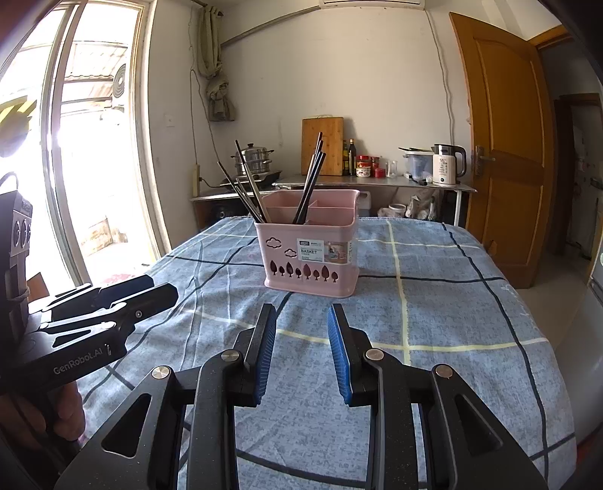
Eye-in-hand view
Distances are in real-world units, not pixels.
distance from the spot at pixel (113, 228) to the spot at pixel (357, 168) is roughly 3.76m
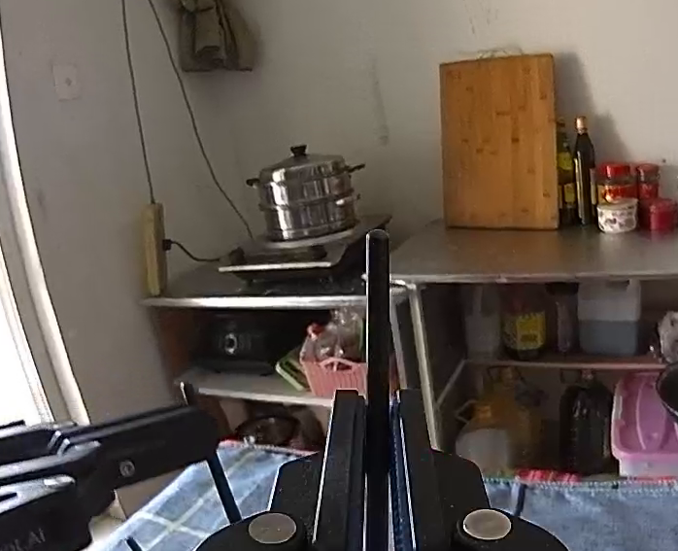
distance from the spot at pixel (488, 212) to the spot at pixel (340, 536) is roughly 1.48m
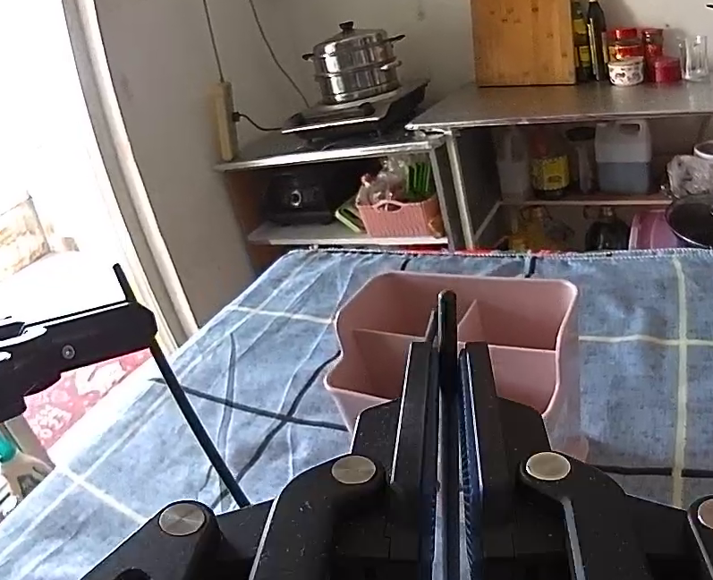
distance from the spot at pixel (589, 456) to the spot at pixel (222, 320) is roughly 0.47m
